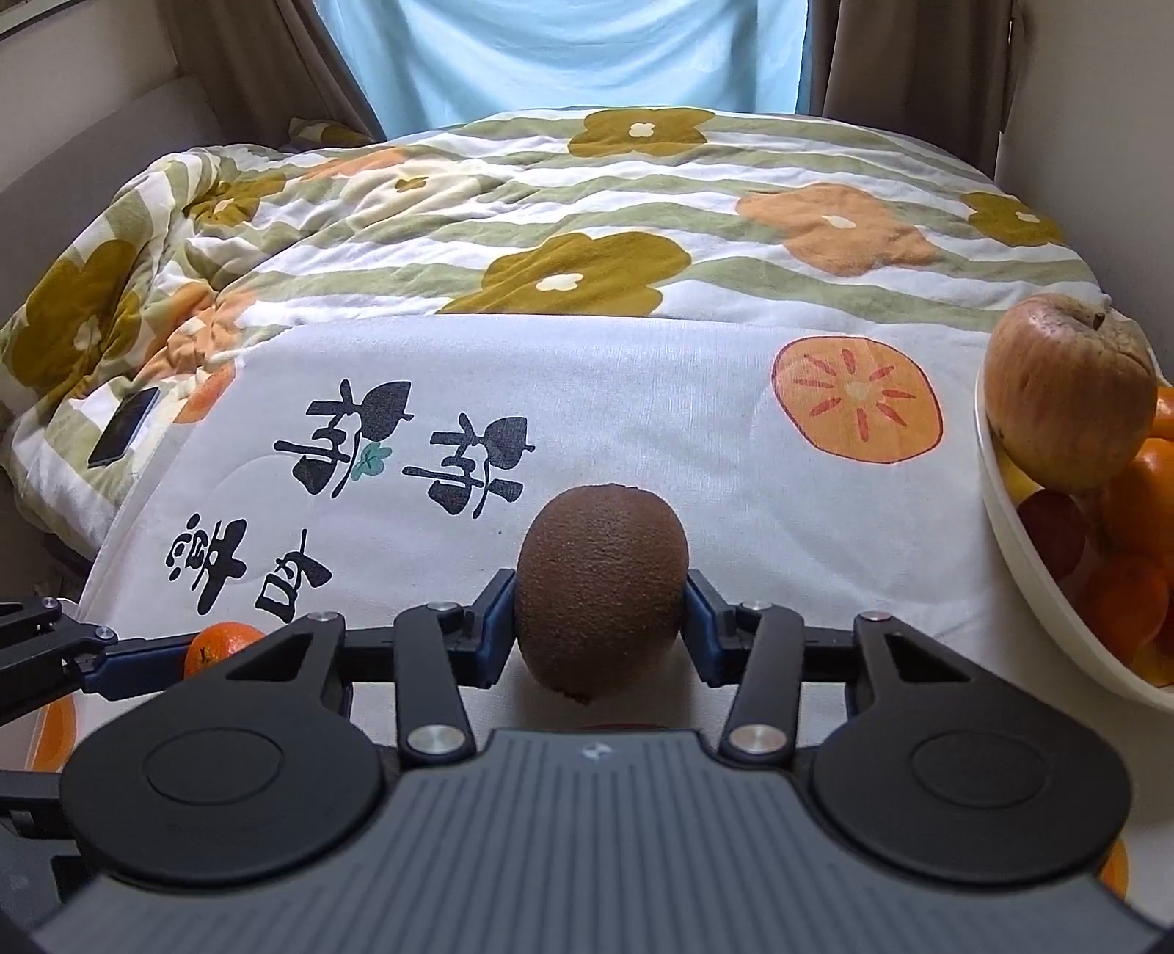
Query: Of the two, the wrinkled brown apple seen at x=1041, y=395 and the dark phone, which is closest to the camera? Format: JSON
Result: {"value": "wrinkled brown apple"}
Query: Quick one: is the brown kiwi under 50 mm wide? Format: JSON
Result: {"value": true}
Query: Distance of the brown kiwi from the lens? Report lengths in millimetres. Format: JSON
Result: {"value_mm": 123}
Query: Any idea how far the wrinkled brown apple seen at x=1041, y=395 is from the brown kiwi seen at x=605, y=555? Report lengths in millimetres. Format: JSON
Result: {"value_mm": 139}
